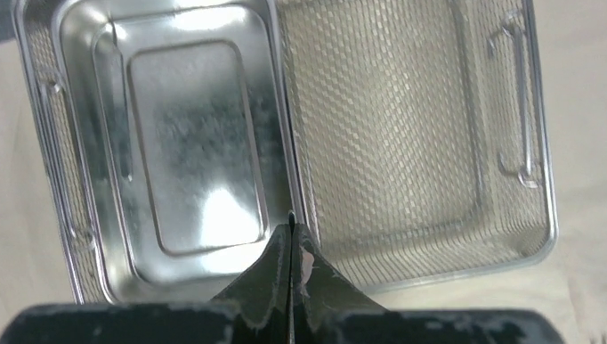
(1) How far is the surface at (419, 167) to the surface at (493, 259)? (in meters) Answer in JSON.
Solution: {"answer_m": 0.106}
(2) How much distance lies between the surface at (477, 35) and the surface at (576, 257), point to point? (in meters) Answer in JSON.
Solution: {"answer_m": 0.223}
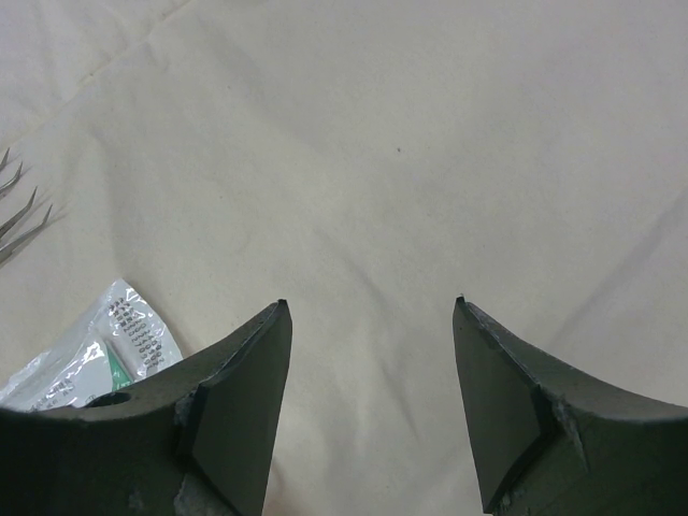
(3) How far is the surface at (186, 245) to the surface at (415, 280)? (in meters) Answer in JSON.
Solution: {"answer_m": 0.128}
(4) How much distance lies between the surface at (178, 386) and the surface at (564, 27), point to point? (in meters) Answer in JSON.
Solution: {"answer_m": 0.309}
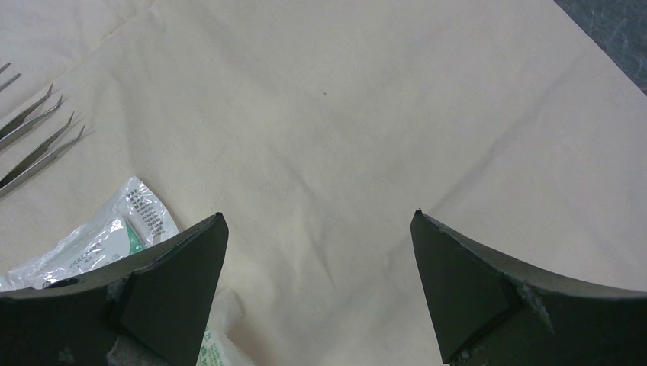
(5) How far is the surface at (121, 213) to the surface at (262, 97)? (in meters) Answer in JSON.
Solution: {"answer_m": 0.145}
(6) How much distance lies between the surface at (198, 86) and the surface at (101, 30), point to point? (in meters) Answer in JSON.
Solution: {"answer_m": 0.094}
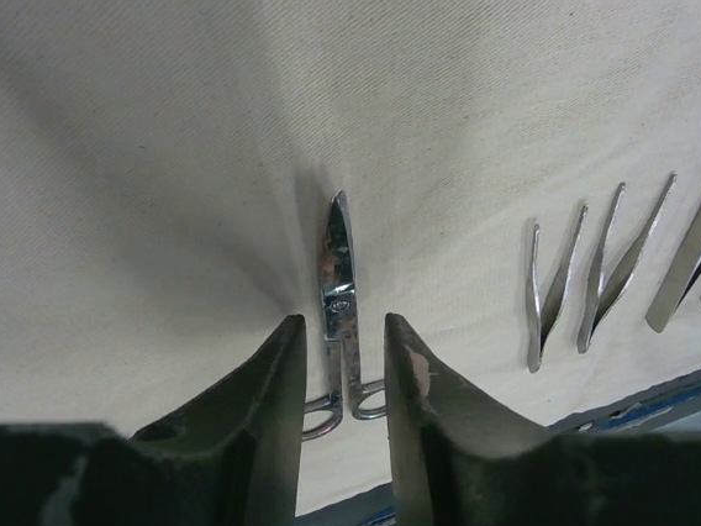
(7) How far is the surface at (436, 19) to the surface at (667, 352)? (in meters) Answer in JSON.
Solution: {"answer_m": 0.258}
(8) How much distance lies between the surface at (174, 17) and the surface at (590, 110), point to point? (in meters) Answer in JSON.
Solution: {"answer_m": 0.095}
